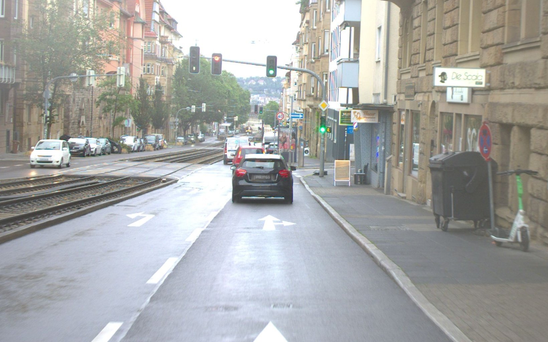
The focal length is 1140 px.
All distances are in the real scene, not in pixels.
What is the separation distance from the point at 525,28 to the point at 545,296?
9.99 metres

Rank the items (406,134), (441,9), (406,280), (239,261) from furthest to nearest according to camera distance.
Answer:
(406,134) → (441,9) → (239,261) → (406,280)

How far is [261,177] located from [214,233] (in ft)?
39.0

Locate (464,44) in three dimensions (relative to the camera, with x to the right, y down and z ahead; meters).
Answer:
(4.43, -2.94, 26.65)

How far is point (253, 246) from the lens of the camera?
56.6 ft

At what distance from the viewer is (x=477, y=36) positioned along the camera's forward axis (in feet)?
85.3

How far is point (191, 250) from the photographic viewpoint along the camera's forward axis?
1655 centimetres

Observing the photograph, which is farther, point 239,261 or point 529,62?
point 529,62

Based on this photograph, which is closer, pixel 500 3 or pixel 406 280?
pixel 406 280

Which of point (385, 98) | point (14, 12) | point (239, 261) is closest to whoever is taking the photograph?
point (239, 261)

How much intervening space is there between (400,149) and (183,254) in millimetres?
28860

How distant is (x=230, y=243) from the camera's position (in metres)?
18.0

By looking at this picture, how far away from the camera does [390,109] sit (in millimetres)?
44224

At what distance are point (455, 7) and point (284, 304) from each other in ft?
60.0

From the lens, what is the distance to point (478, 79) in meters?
21.9

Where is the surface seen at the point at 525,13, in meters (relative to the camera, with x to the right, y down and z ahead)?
(4.56, -2.84, 20.65)

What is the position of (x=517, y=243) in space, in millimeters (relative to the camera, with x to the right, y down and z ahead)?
(3661, 1088, 17139)

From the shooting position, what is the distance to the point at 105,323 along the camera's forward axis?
9.83 metres

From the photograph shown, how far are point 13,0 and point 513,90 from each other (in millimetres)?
61372

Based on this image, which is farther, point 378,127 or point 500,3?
point 378,127

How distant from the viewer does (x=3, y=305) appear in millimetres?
10694

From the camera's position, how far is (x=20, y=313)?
10.2 metres

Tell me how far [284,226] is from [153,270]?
8.36 metres
